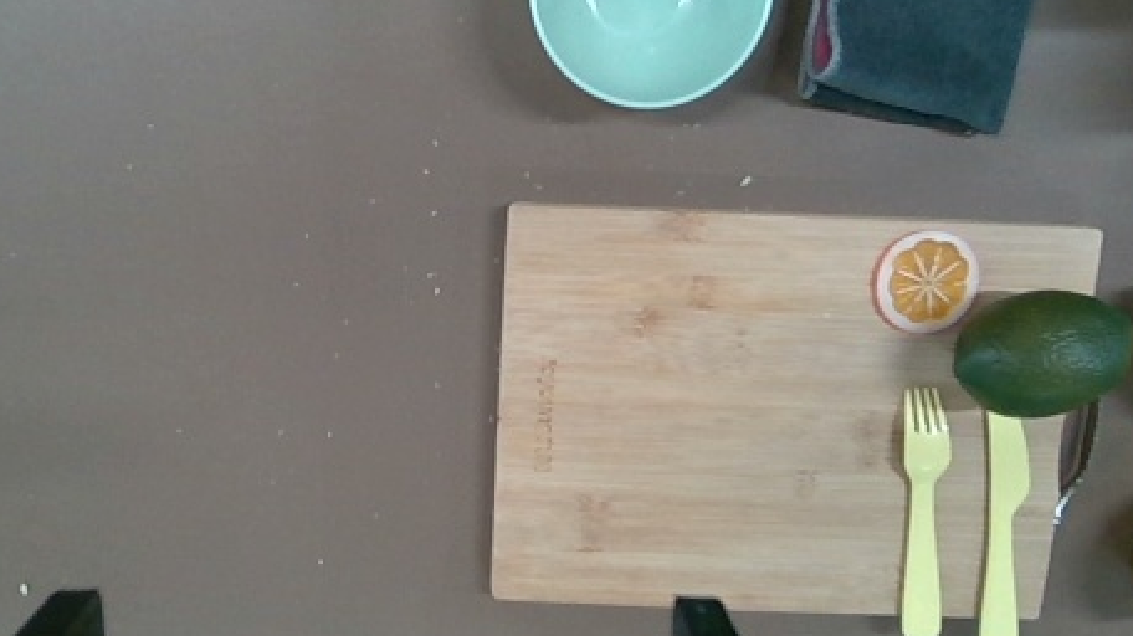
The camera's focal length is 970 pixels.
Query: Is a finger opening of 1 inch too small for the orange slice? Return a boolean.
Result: True
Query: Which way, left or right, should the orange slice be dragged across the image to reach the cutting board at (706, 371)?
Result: left
